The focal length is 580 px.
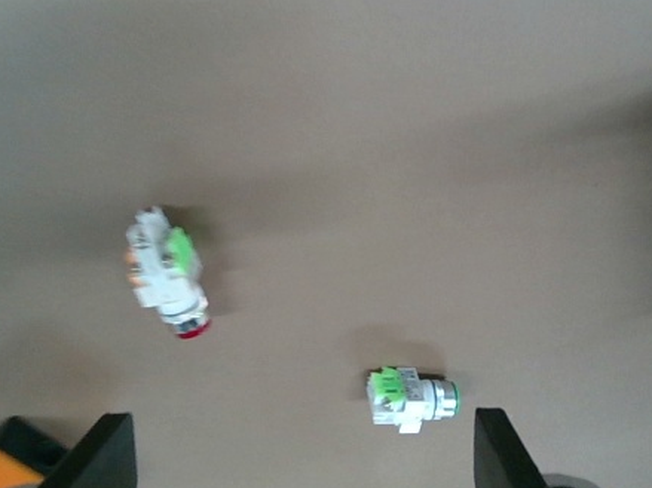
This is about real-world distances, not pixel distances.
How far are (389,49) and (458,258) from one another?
149 millimetres

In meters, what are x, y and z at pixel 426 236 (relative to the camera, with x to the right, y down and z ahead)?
(0.067, -0.005, 0.378)

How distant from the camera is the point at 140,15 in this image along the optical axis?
0.30 m

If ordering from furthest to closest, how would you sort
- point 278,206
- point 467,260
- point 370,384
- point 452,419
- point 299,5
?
point 452,419 > point 370,384 > point 467,260 > point 278,206 > point 299,5

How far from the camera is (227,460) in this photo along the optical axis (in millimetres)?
468

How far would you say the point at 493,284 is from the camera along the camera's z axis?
39.9 centimetres

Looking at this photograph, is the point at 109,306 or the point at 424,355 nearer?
the point at 109,306

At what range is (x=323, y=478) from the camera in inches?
19.08

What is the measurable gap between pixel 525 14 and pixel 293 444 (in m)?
0.35

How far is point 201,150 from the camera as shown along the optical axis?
1.118 feet

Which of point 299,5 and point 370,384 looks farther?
point 370,384

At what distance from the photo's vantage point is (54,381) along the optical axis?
0.42m

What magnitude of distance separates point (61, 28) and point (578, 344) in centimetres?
40.3

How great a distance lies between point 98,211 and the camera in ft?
1.17

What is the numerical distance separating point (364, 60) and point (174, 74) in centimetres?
10.7

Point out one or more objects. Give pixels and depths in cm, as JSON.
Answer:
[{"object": "red button", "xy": [165, 273], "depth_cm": 34.1}]

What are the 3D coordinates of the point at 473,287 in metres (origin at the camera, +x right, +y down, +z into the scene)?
(0.102, 0.030, 0.400)

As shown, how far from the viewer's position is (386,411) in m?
0.41
